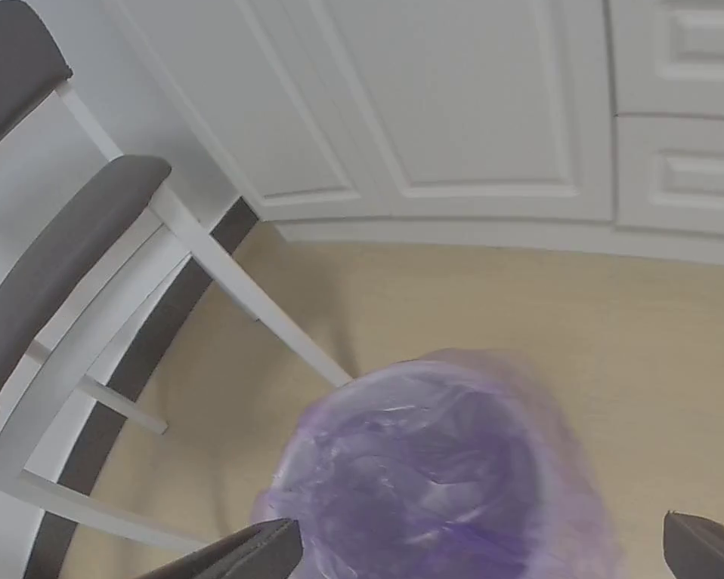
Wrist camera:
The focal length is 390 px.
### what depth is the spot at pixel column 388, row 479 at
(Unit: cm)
34 cm

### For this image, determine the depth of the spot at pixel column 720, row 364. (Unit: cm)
37 cm

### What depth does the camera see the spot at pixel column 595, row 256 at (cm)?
57 cm

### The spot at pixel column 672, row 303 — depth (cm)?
45 cm

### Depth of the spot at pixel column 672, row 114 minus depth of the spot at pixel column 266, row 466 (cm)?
-29 cm

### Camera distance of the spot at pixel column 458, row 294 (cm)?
67 cm

